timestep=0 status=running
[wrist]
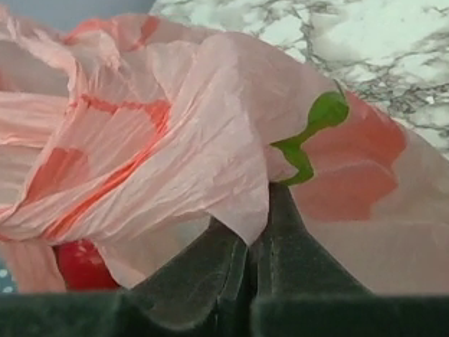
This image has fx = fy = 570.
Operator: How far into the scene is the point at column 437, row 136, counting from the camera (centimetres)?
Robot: 39.9
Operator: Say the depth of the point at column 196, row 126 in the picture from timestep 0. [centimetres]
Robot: 13.7
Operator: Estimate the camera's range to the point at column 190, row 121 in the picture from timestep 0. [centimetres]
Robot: 13.8
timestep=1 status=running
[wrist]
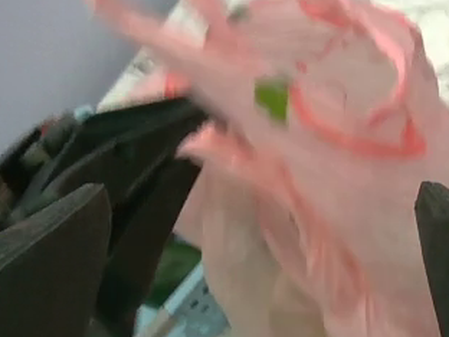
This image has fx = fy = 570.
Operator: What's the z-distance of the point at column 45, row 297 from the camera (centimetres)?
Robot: 11.4
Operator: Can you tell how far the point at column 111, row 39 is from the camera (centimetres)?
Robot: 81.7
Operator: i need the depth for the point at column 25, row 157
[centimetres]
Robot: 23.2
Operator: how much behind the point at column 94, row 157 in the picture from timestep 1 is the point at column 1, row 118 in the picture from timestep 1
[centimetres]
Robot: 54.6
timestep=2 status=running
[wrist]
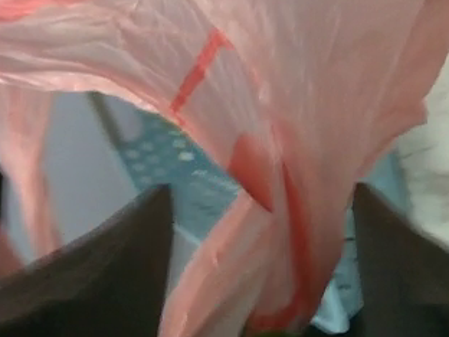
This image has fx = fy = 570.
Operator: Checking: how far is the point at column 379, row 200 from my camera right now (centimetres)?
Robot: 12.6
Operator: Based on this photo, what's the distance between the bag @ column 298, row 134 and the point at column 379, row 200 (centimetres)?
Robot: 2.4
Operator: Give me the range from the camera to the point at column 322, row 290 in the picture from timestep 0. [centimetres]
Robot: 8.0
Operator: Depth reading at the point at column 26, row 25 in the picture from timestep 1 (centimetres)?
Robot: 73.6
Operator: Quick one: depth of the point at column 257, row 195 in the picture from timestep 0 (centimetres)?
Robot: 12.3
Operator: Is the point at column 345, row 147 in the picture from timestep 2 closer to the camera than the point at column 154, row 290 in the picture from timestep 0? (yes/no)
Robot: no
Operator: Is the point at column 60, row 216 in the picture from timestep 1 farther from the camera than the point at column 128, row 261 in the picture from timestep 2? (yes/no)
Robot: yes
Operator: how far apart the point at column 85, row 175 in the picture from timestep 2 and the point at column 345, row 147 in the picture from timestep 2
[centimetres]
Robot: 57.4
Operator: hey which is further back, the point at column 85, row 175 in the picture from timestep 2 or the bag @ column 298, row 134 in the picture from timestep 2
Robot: point at column 85, row 175 in the picture from timestep 2
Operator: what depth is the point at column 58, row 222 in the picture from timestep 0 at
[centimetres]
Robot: 14.1
